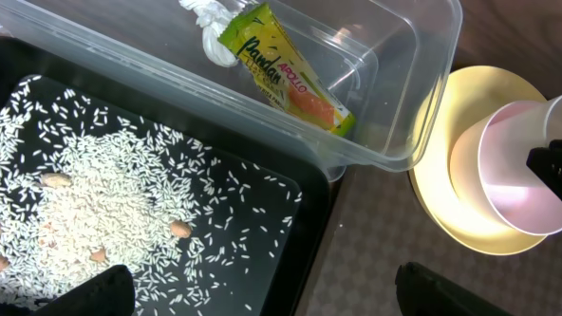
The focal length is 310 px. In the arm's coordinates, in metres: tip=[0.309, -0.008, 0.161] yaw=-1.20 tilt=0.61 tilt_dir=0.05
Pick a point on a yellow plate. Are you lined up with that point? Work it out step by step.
Yellow plate: at (483, 86)
Where the gripper would land if it went straight down: (216, 234)
Gap right in the image: about 0.274 m
Gap up in the image: about 0.152 m
Image right, in the arm's axes = (cos(yaw), sin(yaw)) = (cos(-1.20), sin(-1.20)) = (0.362, -0.932)
Image up, in the arm's axes = (-sin(yaw), cos(yaw)) = (0.932, 0.362)
Move = gap right * image right + gap up * image up = 0.274 * (0.362, -0.932) + 0.152 * (0.932, 0.362) = (0.241, -0.200) m
Goal = tip + move = (0.309, -0.008) + (0.241, -0.200) = (0.550, -0.208) m
Distance to move = sqrt(0.241^2 + (-0.200)^2) = 0.313 m
Lined up (within 0.02 m)? 0.313 >= 0.02, so no
